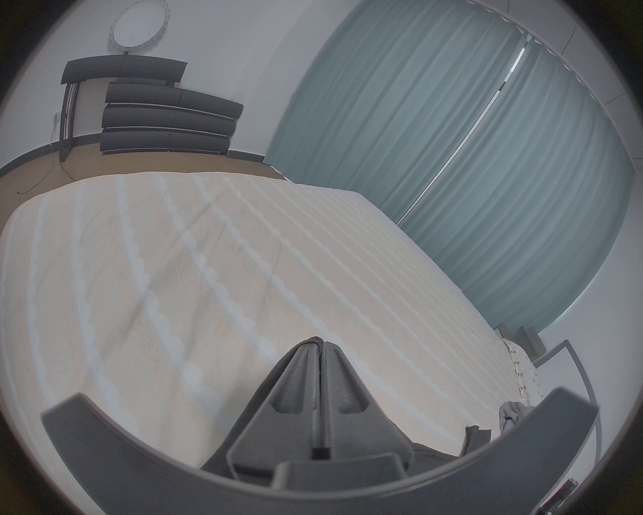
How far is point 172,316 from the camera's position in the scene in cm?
13.6

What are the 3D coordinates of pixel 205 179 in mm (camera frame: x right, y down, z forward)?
(-253, -171, 318)

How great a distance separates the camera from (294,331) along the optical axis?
20.2 cm

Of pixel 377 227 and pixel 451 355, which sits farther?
pixel 377 227

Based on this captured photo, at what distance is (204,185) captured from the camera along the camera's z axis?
302 millimetres

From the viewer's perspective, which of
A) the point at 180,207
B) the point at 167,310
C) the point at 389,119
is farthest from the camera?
the point at 389,119

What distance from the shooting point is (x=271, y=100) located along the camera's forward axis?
4.368 feet

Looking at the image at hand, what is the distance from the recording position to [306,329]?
0.21 m

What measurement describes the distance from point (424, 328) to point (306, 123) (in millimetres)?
1964

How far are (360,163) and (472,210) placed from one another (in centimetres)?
96.5

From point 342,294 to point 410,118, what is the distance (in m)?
1.50

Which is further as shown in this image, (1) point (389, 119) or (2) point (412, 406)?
(1) point (389, 119)

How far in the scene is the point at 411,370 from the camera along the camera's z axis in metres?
0.25

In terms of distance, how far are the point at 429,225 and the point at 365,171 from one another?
2.235 ft

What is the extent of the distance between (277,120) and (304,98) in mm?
376

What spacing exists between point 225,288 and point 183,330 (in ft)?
0.23

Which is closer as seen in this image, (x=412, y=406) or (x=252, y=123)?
(x=412, y=406)

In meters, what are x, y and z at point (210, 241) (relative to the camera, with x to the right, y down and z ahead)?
(-0.159, -0.024, 0.226)

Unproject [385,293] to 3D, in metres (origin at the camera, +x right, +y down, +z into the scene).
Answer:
(0.145, 0.081, 0.375)

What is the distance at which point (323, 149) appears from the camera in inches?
59.21

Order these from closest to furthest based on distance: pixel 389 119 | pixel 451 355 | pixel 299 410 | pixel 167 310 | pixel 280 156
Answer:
pixel 299 410, pixel 167 310, pixel 451 355, pixel 389 119, pixel 280 156

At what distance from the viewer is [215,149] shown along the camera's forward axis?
1381mm

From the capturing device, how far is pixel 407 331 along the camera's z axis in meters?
0.32
